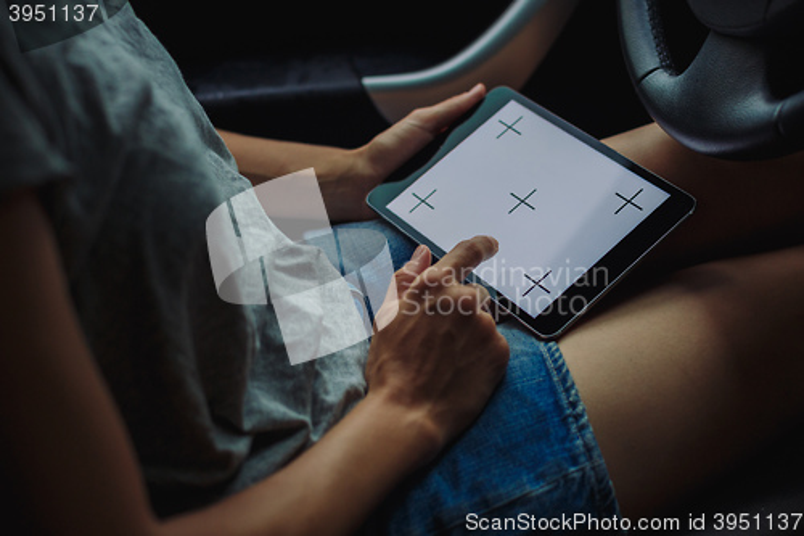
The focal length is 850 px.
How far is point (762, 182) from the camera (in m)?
0.70
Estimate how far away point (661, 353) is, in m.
0.63
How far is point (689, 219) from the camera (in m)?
0.70
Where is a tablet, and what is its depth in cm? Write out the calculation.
Pixel: (534, 210)
Opposite edges: (377, 187), (656, 242)
Size in the image = √((656 − 377)² + (242 − 187)²) = 284 px
True size ≈ 23.5 cm
Depth = focal length × true size ÷ size in the image = 850 × 23.5 ÷ 284 = 70.3 cm
